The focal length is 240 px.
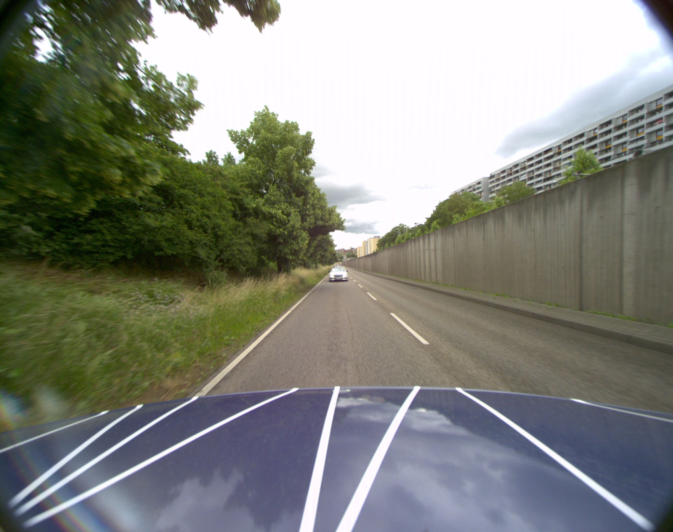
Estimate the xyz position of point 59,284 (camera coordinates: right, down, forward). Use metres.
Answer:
(-6.32, 0.35, 5.37)

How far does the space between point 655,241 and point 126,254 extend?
480 inches

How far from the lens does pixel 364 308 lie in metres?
9.08

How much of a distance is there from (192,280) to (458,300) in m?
10.6

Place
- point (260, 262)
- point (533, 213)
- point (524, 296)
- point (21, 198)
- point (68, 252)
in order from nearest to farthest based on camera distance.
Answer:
1. point (21, 198)
2. point (68, 252)
3. point (533, 213)
4. point (524, 296)
5. point (260, 262)

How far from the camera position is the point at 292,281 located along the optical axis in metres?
13.4

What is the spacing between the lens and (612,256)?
5197mm

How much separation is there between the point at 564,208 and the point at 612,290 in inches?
89.3

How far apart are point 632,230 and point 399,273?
62.2 ft

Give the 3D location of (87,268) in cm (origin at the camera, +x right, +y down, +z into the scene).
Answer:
(-628, 1, 594)

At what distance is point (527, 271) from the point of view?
24.8ft

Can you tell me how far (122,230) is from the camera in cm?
622

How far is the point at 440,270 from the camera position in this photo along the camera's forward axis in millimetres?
14095

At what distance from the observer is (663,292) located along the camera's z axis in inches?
174

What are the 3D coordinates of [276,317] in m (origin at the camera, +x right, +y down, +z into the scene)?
(-2.03, 1.63, 7.84)

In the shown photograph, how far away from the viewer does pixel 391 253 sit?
26905mm

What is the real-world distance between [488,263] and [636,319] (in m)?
4.88

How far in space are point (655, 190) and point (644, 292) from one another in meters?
1.96

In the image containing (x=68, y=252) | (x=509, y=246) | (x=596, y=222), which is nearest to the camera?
(x=596, y=222)

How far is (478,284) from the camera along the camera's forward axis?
10.2 metres

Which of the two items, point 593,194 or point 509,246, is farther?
point 509,246

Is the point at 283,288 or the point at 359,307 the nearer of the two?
the point at 359,307

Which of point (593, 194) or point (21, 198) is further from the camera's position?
point (593, 194)
